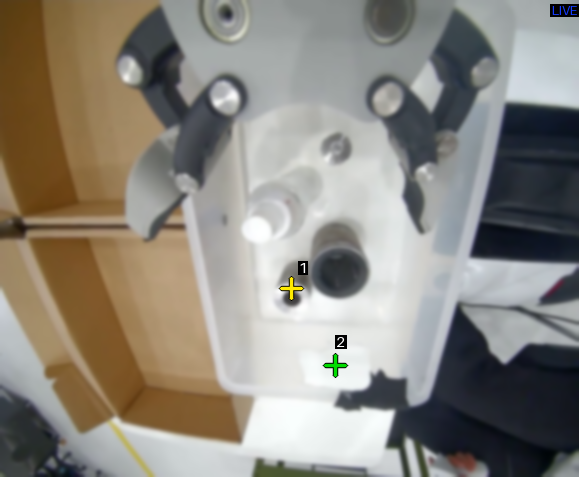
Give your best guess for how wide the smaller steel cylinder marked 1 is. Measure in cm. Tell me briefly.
My estimate is 4 cm.
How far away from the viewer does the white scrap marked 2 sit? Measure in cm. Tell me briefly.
The depth is 22 cm.
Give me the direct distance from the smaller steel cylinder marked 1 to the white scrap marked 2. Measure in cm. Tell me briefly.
approx 10 cm
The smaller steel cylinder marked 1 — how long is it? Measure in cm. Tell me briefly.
Looks like 6 cm.
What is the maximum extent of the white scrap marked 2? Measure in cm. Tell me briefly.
I'd guess 7 cm.
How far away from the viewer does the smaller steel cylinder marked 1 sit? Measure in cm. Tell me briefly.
The camera is 21 cm from the smaller steel cylinder marked 1.
